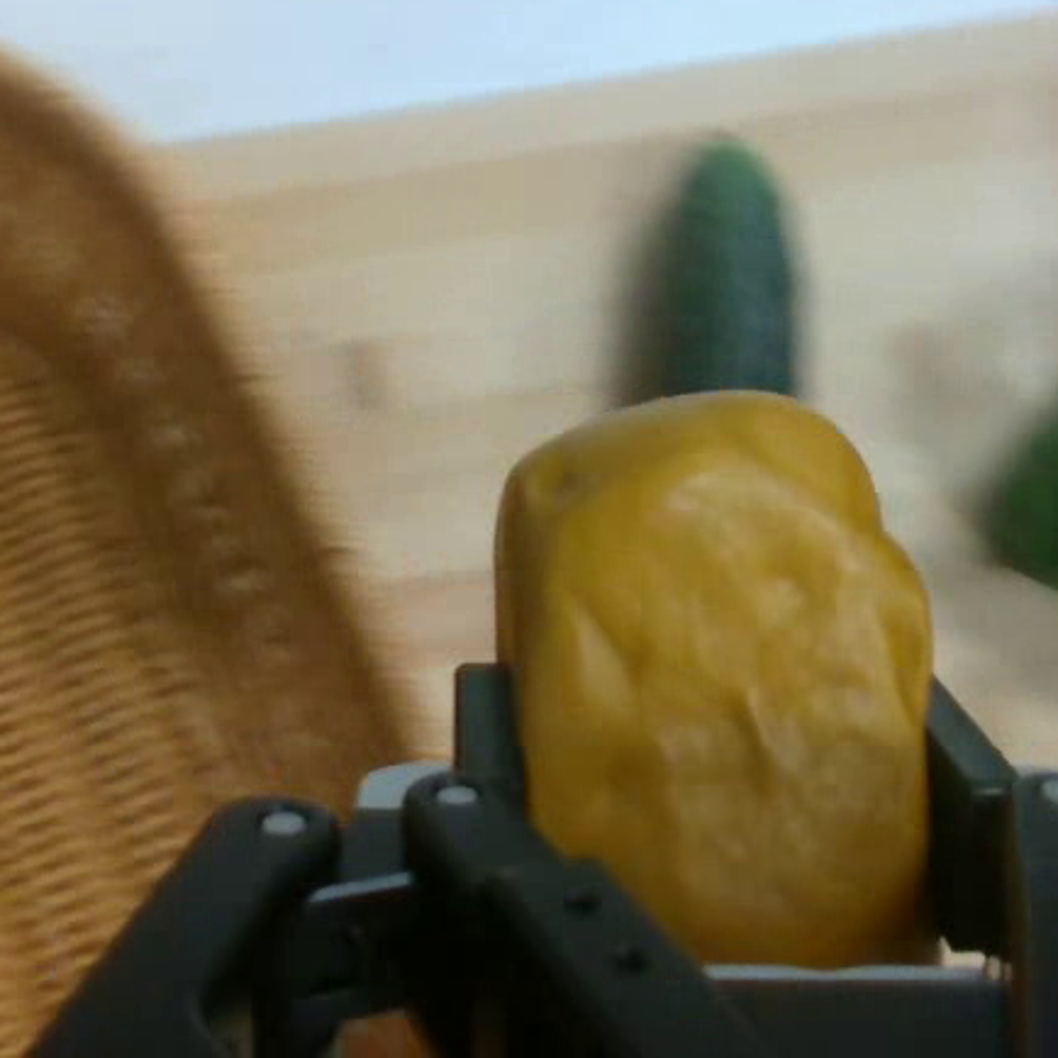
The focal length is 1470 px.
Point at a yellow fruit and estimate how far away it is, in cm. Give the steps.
Position in the image: (715, 671)
Opposite edges: (515, 680), (930, 680)
Apparent size = 930 - 515 = 415 px
Physical size ~ 4.2 cm
Distance = focal length * physical size / apparent size = 1470 * 4.2 / 415 = 14.9 cm
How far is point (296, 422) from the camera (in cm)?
33.0
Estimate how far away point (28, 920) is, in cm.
35.8
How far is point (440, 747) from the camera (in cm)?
31.0
